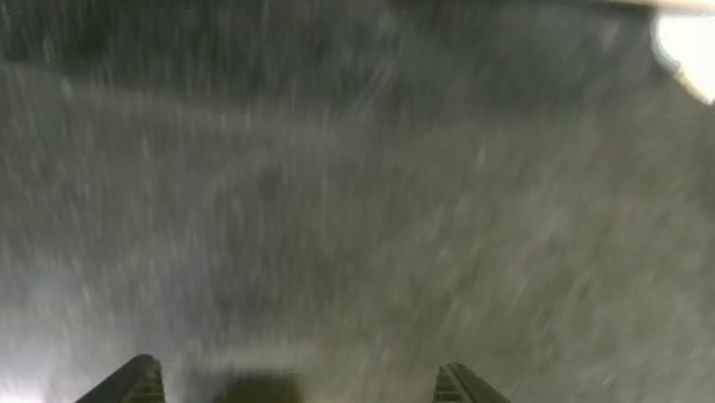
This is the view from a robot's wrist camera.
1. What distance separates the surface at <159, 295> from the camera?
21.3 cm.
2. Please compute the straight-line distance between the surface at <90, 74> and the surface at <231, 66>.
6.1 cm.
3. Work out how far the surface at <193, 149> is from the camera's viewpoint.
22.7 cm.
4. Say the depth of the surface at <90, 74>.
21.9 cm.
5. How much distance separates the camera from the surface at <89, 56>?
22.0 cm.
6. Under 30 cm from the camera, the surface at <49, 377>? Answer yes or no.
Yes.
